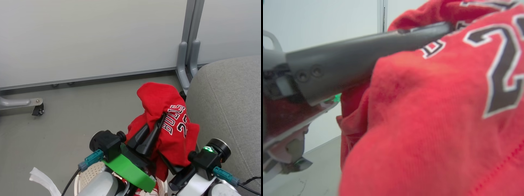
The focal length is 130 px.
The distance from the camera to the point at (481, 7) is 6.4 cm.
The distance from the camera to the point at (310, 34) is 56.1 cm.
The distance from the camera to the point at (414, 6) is 74.3 cm.
